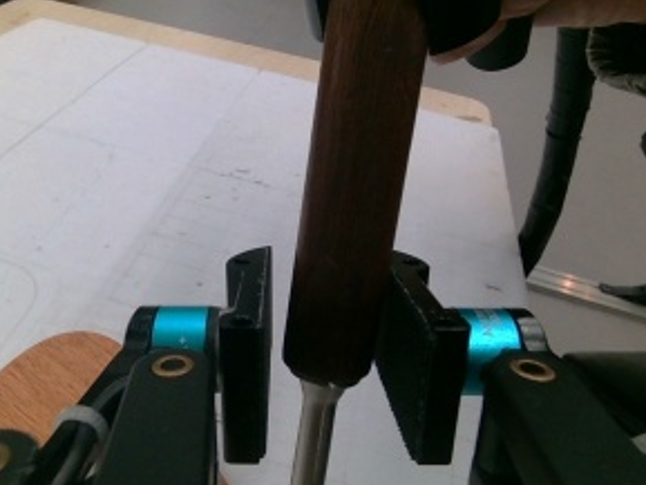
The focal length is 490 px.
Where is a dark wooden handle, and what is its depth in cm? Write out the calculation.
Pixel: (354, 200)
Edges: (307, 182), (400, 196)
Apparent size = sqrt((400 - 307)**2 + (196 - 182)**2) = 94 px
Real size ~ 1.6 cm
Distance from the camera = focal length * real size / apparent size = 490 * 1.6 / 94 = 8.3 cm
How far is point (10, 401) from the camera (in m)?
0.21
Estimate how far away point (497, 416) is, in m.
0.07
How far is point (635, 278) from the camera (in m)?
1.40
